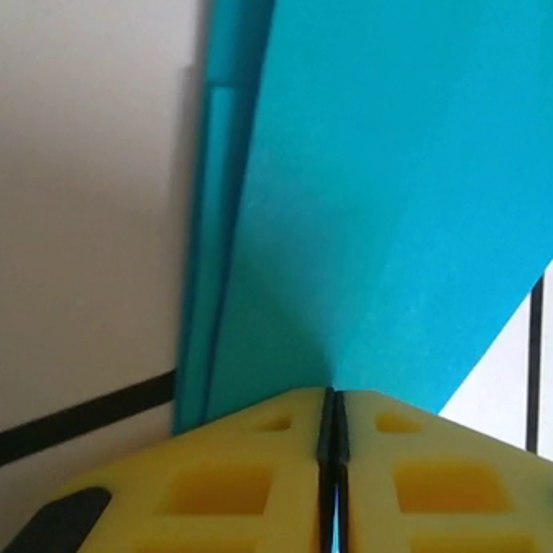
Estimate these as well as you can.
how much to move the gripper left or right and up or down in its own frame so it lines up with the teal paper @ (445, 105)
1.7 cm to the right, 3.9 cm up
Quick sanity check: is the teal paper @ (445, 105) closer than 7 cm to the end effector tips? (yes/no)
Yes
